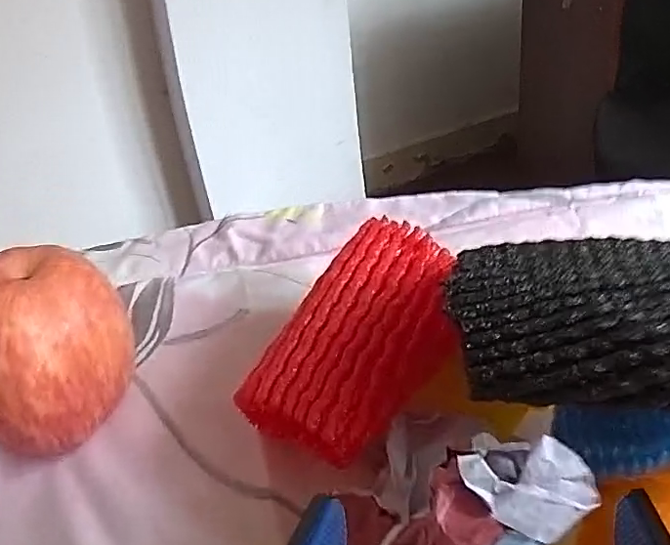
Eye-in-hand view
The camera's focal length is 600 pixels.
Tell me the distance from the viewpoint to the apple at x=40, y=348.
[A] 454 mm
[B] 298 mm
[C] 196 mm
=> C
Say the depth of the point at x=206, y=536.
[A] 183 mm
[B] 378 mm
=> A
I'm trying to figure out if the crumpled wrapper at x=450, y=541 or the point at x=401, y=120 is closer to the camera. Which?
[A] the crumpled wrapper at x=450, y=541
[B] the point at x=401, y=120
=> A
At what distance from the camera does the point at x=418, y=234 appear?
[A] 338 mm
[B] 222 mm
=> B
